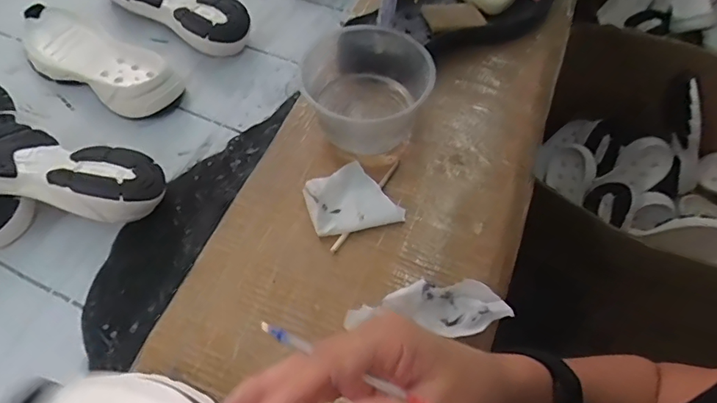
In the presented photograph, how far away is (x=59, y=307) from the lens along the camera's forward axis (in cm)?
46.0

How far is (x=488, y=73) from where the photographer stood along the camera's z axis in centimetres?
59.3

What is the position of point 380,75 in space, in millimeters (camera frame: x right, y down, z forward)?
(25, -141, 547)

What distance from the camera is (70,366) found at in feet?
1.418

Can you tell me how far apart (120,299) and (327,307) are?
201 millimetres

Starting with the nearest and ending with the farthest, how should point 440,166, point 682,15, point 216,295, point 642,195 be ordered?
point 216,295 < point 440,166 < point 642,195 < point 682,15

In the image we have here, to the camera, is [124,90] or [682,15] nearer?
[124,90]

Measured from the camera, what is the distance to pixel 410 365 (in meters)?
0.224

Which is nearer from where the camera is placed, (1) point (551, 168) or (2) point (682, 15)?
(1) point (551, 168)

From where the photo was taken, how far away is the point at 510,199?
512 mm

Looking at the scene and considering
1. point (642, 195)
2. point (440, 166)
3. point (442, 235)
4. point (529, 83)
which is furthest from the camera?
point (642, 195)

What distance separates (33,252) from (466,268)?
42.9 cm

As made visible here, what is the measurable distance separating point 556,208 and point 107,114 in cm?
63.4

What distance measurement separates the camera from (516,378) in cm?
25.8

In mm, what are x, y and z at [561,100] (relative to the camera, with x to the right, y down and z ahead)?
(456, -227, 1095)

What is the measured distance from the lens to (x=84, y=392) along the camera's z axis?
12.43 inches

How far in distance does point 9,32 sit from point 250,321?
55.5 cm

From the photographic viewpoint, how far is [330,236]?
18.44 inches

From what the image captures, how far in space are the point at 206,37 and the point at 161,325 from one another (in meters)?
0.373

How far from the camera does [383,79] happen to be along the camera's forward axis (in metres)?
0.548

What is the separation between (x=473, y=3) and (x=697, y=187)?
2.449ft

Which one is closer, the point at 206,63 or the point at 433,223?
the point at 433,223

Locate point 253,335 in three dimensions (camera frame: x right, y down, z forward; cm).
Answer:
(-8.9, 11.4, 41.6)
